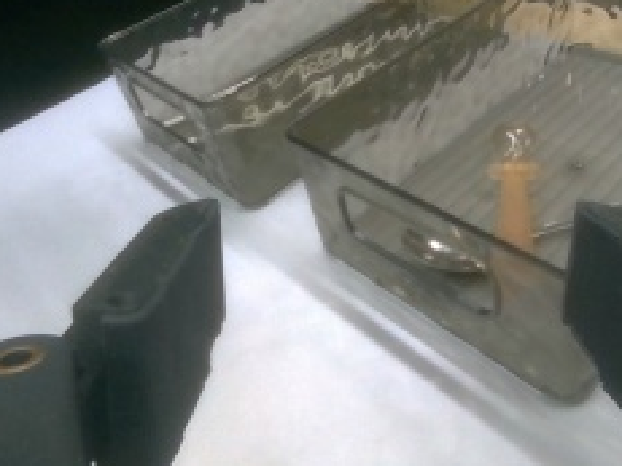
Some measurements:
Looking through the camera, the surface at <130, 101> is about 16.1 in away.
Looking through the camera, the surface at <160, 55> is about 16.9 in away.
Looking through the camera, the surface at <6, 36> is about 22.2 in away.
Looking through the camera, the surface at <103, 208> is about 15.3 in away.
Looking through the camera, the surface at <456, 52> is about 12.9 in away.
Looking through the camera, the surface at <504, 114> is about 14.4 in away.
